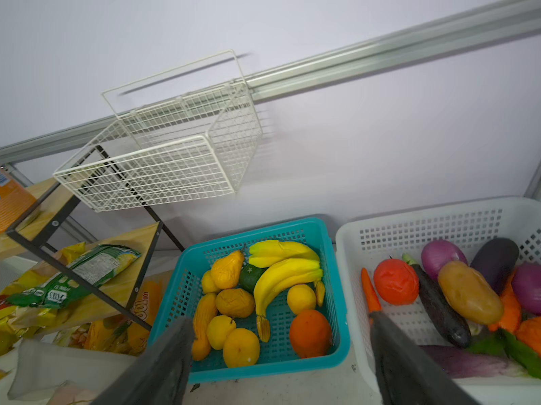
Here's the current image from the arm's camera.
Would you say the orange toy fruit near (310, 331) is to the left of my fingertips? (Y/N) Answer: N
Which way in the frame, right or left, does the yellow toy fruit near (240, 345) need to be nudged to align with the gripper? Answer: right
